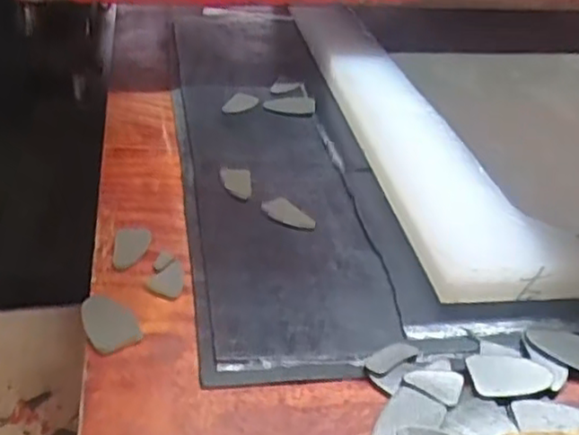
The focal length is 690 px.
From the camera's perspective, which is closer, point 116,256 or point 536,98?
point 116,256

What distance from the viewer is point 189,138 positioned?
1.965 feet

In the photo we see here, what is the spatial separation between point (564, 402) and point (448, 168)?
0.214m

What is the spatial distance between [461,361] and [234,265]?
0.153 meters

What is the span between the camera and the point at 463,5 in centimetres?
69.7

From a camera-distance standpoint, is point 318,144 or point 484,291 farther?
point 318,144

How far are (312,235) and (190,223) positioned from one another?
0.088 meters

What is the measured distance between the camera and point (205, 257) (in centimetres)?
45.9

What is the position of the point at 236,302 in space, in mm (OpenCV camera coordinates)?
(-33, 52, 427)

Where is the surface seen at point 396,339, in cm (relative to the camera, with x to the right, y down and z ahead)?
(6.2, 7.1, 41.0)

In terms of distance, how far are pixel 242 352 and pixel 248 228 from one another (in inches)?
4.78

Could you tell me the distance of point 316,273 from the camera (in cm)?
45.7

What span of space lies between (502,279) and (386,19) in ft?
1.189

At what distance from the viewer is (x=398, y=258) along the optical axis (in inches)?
18.65

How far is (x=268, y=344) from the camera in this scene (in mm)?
398

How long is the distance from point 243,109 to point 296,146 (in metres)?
0.083

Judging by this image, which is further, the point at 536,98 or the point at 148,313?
the point at 536,98

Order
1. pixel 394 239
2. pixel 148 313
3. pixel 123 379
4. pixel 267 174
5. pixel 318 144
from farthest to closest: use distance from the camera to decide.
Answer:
pixel 318 144
pixel 267 174
pixel 394 239
pixel 148 313
pixel 123 379

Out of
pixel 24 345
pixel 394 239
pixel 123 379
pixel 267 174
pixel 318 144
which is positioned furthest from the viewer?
pixel 24 345

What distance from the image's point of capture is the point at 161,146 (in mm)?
601

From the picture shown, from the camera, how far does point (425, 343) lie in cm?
41.1

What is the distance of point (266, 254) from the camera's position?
471mm

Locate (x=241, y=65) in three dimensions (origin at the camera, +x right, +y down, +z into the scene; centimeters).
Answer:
(-5.3, -17.0, 76.7)
